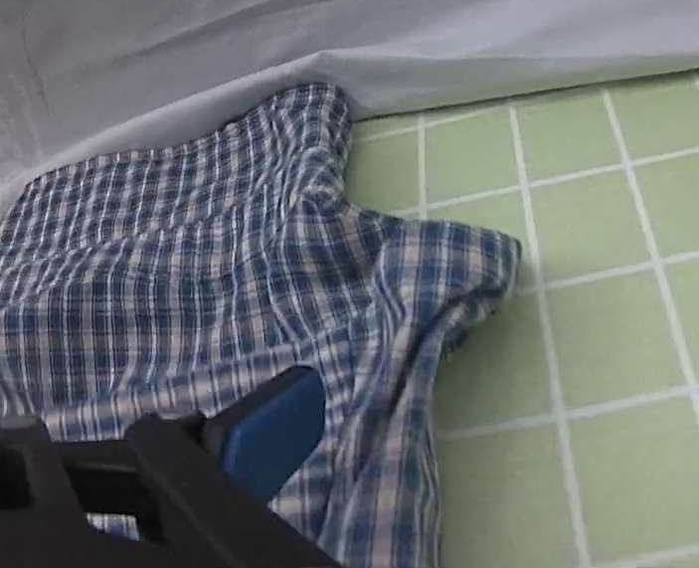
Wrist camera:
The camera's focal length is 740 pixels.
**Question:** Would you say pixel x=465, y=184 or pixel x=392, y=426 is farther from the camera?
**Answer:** pixel x=465, y=184

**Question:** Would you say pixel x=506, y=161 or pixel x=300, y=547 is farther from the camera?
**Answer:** pixel x=506, y=161

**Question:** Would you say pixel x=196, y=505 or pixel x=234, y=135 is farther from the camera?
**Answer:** pixel x=234, y=135

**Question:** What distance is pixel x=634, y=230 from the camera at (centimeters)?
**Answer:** 22.7

